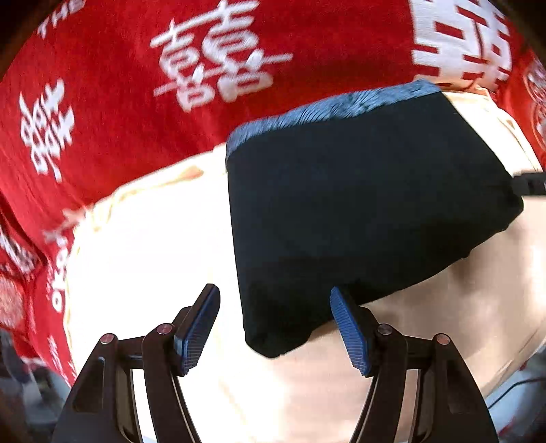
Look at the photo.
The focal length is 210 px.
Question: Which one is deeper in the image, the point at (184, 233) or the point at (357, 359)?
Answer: The point at (184, 233)

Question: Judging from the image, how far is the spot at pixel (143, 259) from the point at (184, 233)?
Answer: 8.5 cm

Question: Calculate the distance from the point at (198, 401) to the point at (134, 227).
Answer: 29.5 cm

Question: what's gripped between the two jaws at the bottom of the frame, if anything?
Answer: nothing, jaws are open

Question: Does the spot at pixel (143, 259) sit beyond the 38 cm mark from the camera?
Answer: Nope

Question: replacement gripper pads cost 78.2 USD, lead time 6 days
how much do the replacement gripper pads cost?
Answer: The replacement gripper pads cost 78.2 USD.

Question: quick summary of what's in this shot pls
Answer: A folded dark cloth item with a blue-grey edge lies on a cream surface over red fabric with white characters, with open black gripper jaws in front.

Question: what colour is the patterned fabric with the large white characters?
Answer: It's red.

